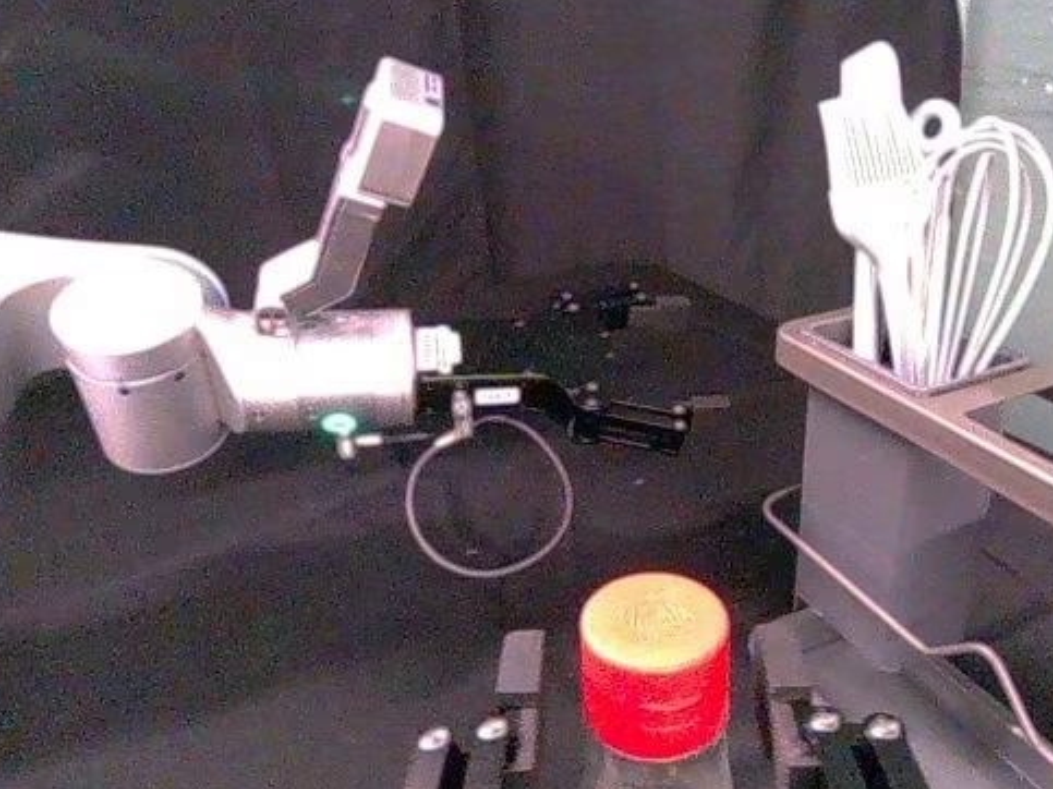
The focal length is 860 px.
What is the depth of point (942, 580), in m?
0.315
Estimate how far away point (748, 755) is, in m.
0.343
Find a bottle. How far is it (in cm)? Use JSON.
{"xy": [652, 628], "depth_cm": 16.5}
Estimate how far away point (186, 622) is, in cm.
41.9
